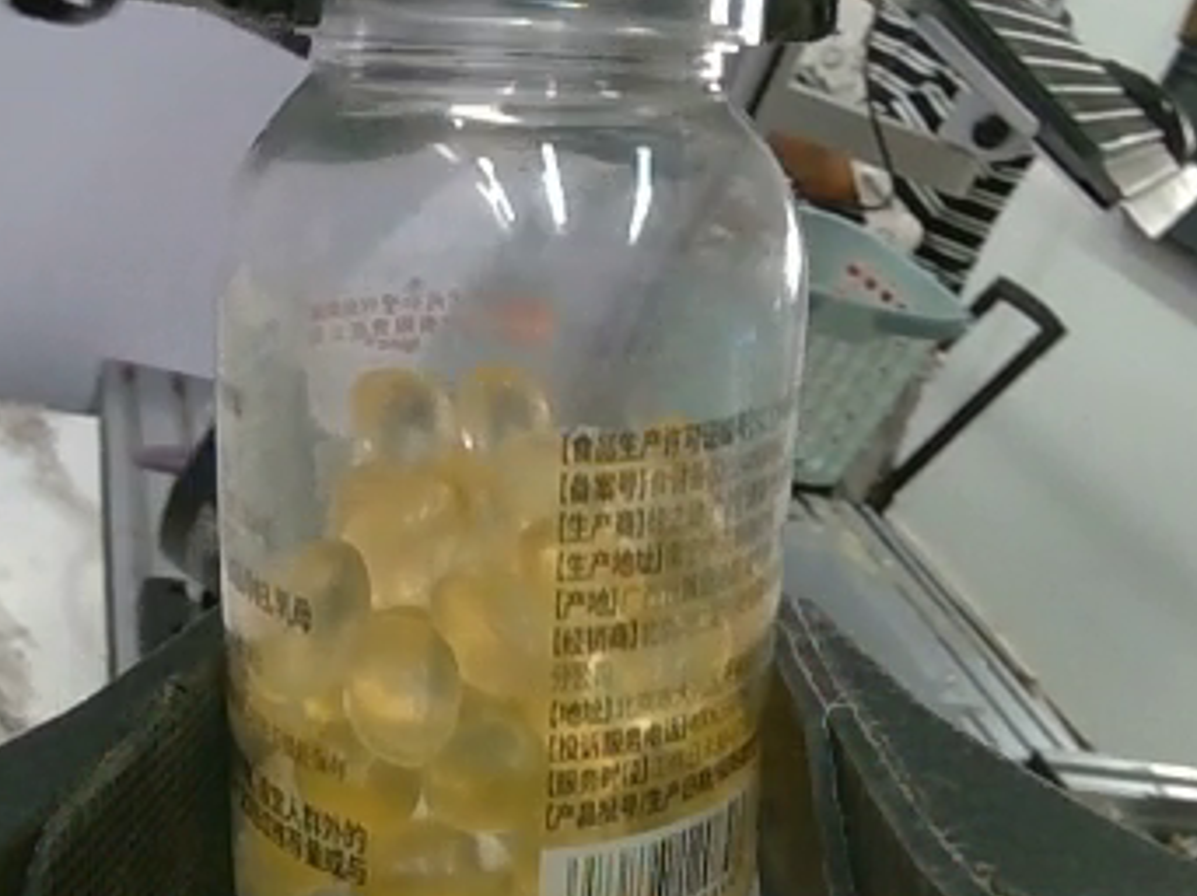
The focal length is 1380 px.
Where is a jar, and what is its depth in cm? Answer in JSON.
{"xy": [516, 288], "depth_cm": 9.5}
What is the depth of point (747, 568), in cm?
11.1
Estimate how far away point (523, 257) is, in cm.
9.5
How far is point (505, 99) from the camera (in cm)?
9.6
